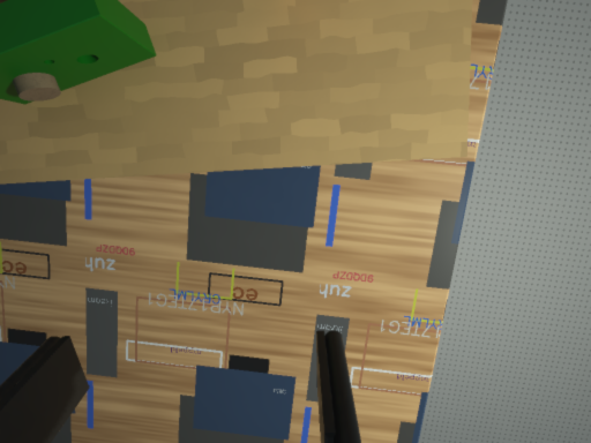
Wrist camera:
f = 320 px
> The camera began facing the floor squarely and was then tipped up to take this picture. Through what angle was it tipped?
10 deg
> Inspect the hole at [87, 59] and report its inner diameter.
1.2 centimeters
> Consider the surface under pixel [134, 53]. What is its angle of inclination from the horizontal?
90 deg
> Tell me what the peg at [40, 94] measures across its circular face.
2.2 centimeters
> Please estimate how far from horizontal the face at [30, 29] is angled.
0 deg
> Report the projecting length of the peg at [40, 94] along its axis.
0.9 centimeters
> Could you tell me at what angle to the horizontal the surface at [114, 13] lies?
90 deg
